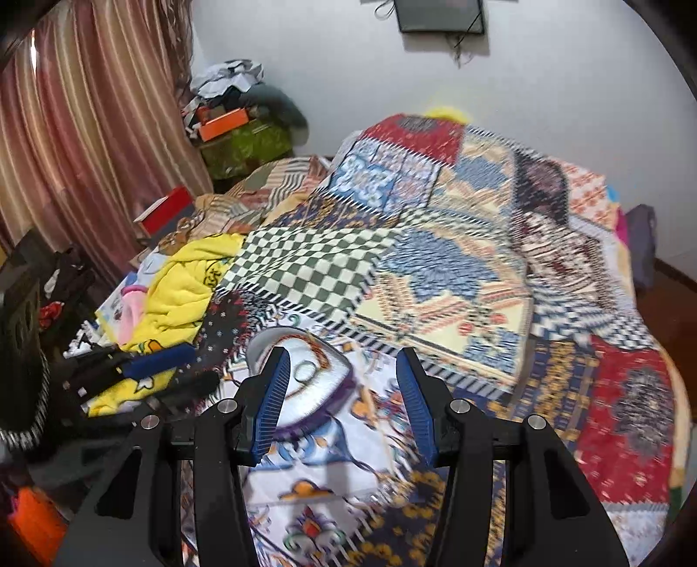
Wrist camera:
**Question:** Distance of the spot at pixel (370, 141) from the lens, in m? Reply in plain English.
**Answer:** In camera coordinates, the spot at pixel (370, 141) has a depth of 0.564 meters.

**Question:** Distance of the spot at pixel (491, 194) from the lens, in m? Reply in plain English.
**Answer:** In camera coordinates, the spot at pixel (491, 194) has a depth of 0.465 meters.

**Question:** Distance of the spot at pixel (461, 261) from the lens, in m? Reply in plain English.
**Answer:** In camera coordinates, the spot at pixel (461, 261) has a depth of 0.283 meters.

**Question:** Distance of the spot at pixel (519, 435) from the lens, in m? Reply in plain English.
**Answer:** In camera coordinates, the spot at pixel (519, 435) has a depth of 0.061 meters.

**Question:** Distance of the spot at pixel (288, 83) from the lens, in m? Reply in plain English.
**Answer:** In camera coordinates, the spot at pixel (288, 83) has a depth of 1.275 meters.

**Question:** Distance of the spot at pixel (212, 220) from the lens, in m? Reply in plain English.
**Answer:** In camera coordinates, the spot at pixel (212, 220) has a depth of 0.799 meters.

